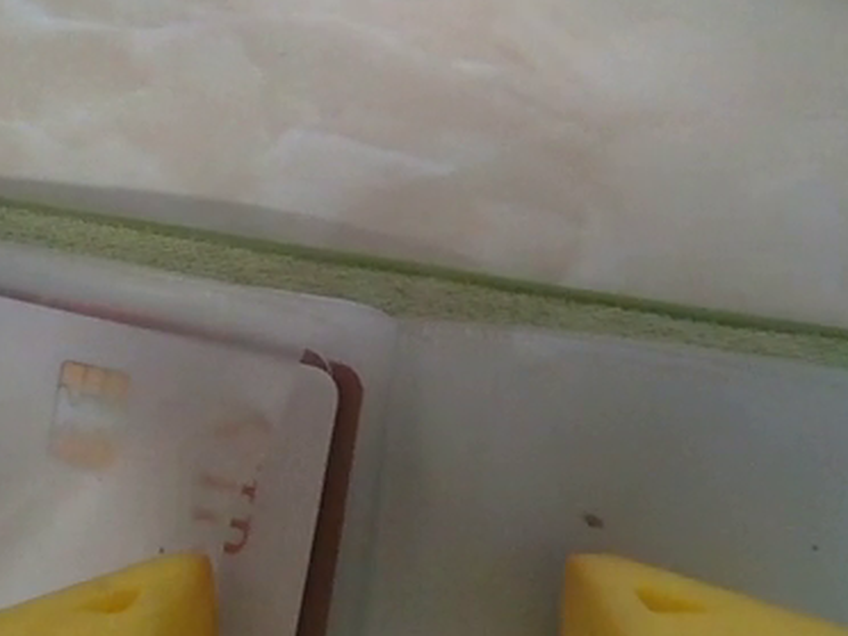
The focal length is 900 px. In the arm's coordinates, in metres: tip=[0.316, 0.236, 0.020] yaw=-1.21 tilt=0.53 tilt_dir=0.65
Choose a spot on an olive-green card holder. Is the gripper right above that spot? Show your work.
Olive-green card holder: at (452, 302)
Going straight down, the gripper lands at: (404, 571)
Gap right in the image ~ 0.006 m
Gap up in the image ~ 0.032 m
Image right, in the arm's axes = (cos(yaw), sin(yaw)) = (cos(-1.21), sin(-1.21)) = (0.353, -0.936)
Image up, in the arm's axes = (-sin(yaw), cos(yaw)) = (0.936, 0.353)
Move = gap right * image right + gap up * image up = 0.006 * (0.353, -0.936) + 0.032 * (0.936, 0.353) = (0.032, 0.006) m
Goal = tip + move = (0.316, 0.236) + (0.032, 0.006) = (0.348, 0.242) m
Distance to move = sqrt(0.032**2 + 0.006**2) = 0.033 m
Lined up (within 0.02 m)? 0.033 >= 0.02, so no
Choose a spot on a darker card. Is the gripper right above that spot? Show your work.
Darker card: at (347, 459)
Going straight down, the gripper lands at: (404, 571)
Gap right in the image ~ -0.007 m
Gap up in the image ~ 0.013 m
Image right, in the arm's axes = (cos(yaw), sin(yaw)) = (cos(-1.21), sin(-1.21)) = (0.353, -0.936)
Image up, in the arm's axes = (-sin(yaw), cos(yaw)) = (0.936, 0.353)
Move = gap right * image right + gap up * image up = -0.007 * (0.353, -0.936) + 0.013 * (0.936, 0.353) = (0.010, 0.011) m
Goal = tip + move = (0.316, 0.236) + (0.010, 0.011) = (0.326, 0.247) m
Distance to move = sqrt(0.010**2 + 0.011**2) = 0.015 m
Lined up (within 0.02 m)? 0.015 < 0.02, so yes
